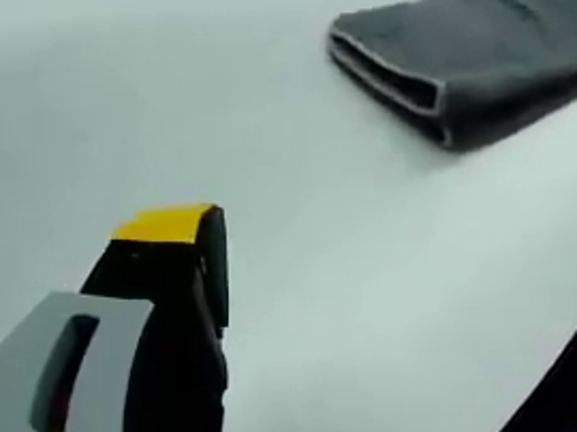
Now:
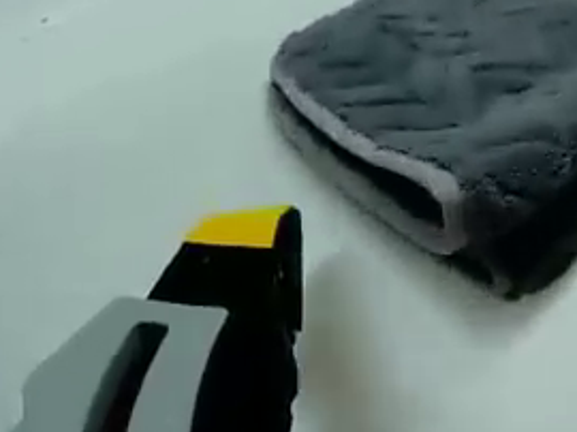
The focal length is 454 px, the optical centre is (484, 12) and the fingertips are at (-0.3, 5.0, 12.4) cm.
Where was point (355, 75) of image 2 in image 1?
[385, 41]
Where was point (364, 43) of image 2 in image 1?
[390, 29]
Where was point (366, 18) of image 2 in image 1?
[392, 17]
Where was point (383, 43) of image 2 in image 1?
[410, 32]
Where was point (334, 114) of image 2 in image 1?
[384, 55]
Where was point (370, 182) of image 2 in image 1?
[391, 87]
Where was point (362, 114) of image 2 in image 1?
[398, 57]
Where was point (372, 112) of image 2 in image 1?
[404, 58]
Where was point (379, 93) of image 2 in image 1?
[398, 52]
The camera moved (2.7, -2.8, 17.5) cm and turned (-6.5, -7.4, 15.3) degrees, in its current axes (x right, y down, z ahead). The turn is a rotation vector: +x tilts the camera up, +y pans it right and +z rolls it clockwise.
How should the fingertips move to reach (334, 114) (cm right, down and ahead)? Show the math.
In image 1: (384, 55)
Lens distortion: small
With the camera's turn undone = (384, 55) rotated by (6.5, 7.4, -15.3) degrees = (452, 20)
Shift in x = 452 - 334 = 118 px
Pixels from centre = 452 - 484 = -32 px
Depth = (focal length * move right - pixels from centre * move ahead) / shift = (454 * 2.7 - (-32) * 17.5) / 118 = (1225.8 - (-560)) / 118 = 1785.8 / 118 = 15.1 cm
Right of the camera: about -5.3 cm
Down from the camera: about 3.6 cm
Offset = (right, down, depth) - fingertips = (-5.3, 3.6, 15.1) - (-0.3, 5.0, 12.4) = (-5.0, -1.4, 2.7) cm
Would closing now pinch that exact spot? no
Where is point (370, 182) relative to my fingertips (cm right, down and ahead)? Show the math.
In image 1: (391, 87)
Lens distortion: noticeable, but triangulation still works here
With the camera's turn undone = (391, 87) rotated by (6.5, 7.4, -15.3) degrees = (467, 48)
Shift in y = 48 - 182 = -134 px
Pixels from centre = 48 - 12 = 36 px
Depth = (focal length * move down - pixels from centre * move ahead) / shift = (454 * (-2.8) - 36 * 17.5) / (-134) = (-1271.2 - 630) / (-134) = -1901.2 / (-134) = 14.2 cm
Right of the camera: about -3.8 cm
Down from the camera: about 5.7 cm
Offset = (right, down, depth) - fingertips = (-3.8, 5.7, 14.2) - (-0.3, 5.0, 12.4) = (-3.5, 0.7, 1.8) cm
Would closing now pinch that exact spot? no
